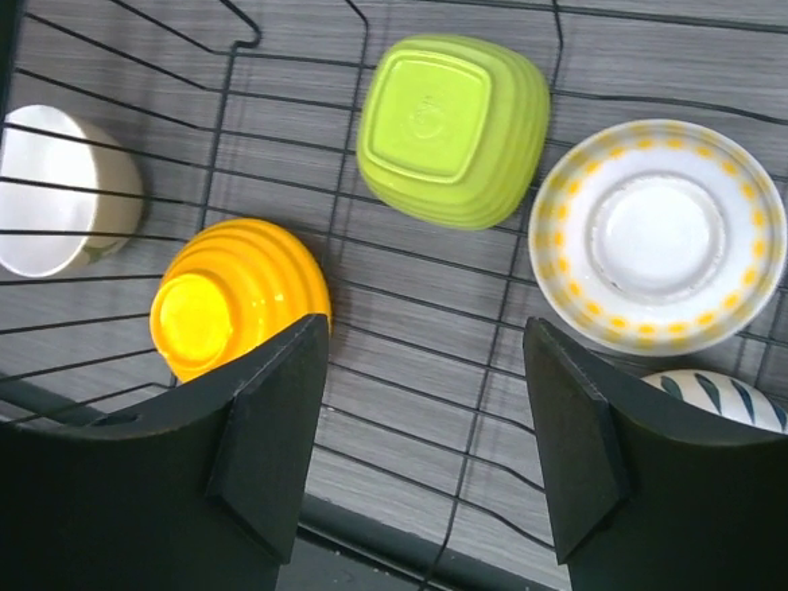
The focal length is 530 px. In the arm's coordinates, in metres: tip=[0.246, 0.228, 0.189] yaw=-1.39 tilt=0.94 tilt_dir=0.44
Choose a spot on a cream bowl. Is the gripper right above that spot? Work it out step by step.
Cream bowl: pixel (49, 166)
Where the gripper would land: (527, 305)
Gap right in the picture: about -0.346 m
Gap up in the picture: about 0.098 m
Picture right, in the arm's axes = (cos(yaw), sin(yaw)) = (cos(-1.39), sin(-1.39)) = (0.180, -0.984)
Picture up, in the arm's axes = (-sin(yaw), cos(yaw)) = (0.984, 0.180)
Move = gap right * picture right + gap up * picture up = -0.346 * (0.180, -0.984) + 0.098 * (0.984, 0.180) = (0.034, 0.358) m
Target = tip + move = (0.246, 0.228) + (0.034, 0.358) = (0.280, 0.586) m
Distance to move = sqrt(0.034^2 + 0.358^2) = 0.360 m
Lined up (within 0.02 m)? 0.360 >= 0.02, so no
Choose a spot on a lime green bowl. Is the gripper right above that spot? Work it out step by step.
Lime green bowl: pixel (453, 127)
Where the gripper would land: (527, 305)
Gap right in the picture: about -0.023 m
Gap up in the picture: about 0.087 m
Picture right, in the arm's axes = (cos(yaw), sin(yaw)) = (cos(-1.39), sin(-1.39)) = (0.180, -0.984)
Picture up, in the arm's axes = (-sin(yaw), cos(yaw)) = (0.984, 0.180)
Move = gap right * picture right + gap up * picture up = -0.023 * (0.180, -0.984) + 0.087 * (0.984, 0.180) = (0.081, 0.038) m
Target = tip + move = (0.246, 0.228) + (0.081, 0.038) = (0.327, 0.266) m
Distance to move = sqrt(0.081^2 + 0.038^2) = 0.089 m
Lined up (within 0.02 m)? 0.089 >= 0.02, so no
